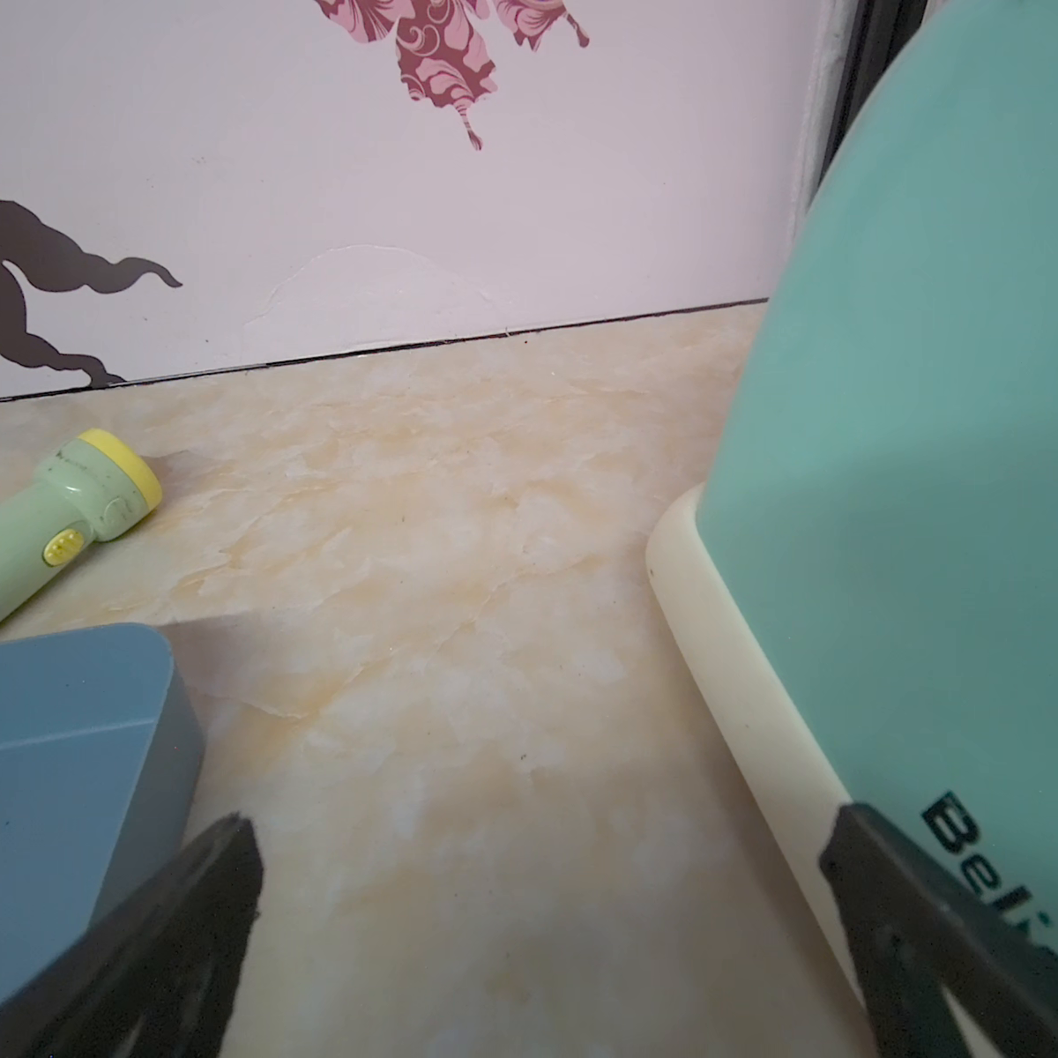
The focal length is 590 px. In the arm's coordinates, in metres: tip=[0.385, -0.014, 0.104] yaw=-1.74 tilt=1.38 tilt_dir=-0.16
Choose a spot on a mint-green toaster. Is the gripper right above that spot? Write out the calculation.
Mint-green toaster: at (1033, 563)
Spot straight below the gripper: (572, 1032)
Gap right in the image: about 0.080 m
Gap up in the image: about 0.028 m
Image right, in the arm's axes = (cos(yaw), sin(yaw)) = (cos(-1.74), sin(-1.74)) = (-0.168, -0.986)
Image up, in the arm's axes = (-sin(yaw), cos(yaw)) = (0.986, -0.168)
Move = gap right * image right + gap up * image up = 0.080 * (-0.168, -0.986) + 0.028 * (0.986, -0.168) = (0.014, -0.084) m
New position = tip + move = (0.385, -0.014) + (0.014, -0.084) = (0.399, -0.098) m
Distance to move = sqrt(0.014^2 + (-0.084)^2) = 0.085 m
Lined up (within 0.02 m)? 0.085 >= 0.02, so no
